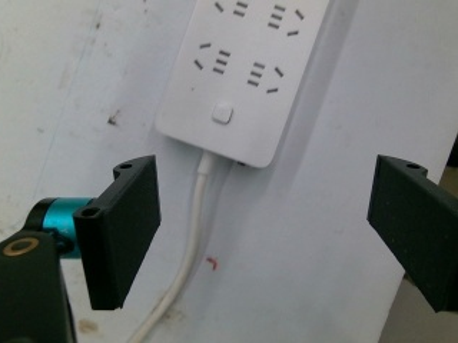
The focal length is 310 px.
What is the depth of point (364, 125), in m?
0.243
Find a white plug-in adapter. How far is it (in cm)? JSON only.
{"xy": [249, 40], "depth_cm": 21.3}
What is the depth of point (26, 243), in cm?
6.6
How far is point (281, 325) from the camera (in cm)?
24.9
